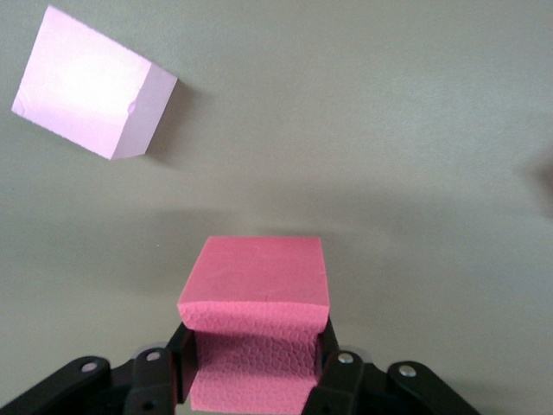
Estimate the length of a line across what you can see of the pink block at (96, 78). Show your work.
Real size ≈ 6.0 cm
Opposite edges: (67, 138), (114, 42)
Apparent size = √((114 − 67)² + (138 − 42)²) = 107 px
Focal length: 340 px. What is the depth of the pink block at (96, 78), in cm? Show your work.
Depth = focal length × real size ÷ apparent size = 340 × 6.0 ÷ 107 = 19.1 cm
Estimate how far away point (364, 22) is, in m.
0.244
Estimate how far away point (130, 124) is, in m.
0.199
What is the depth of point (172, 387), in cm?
9.4
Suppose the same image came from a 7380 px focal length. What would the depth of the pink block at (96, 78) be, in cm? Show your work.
Depth = focal length × real size ÷ apparent size = 7380 × 6.0 ÷ 107 = 413.8 cm
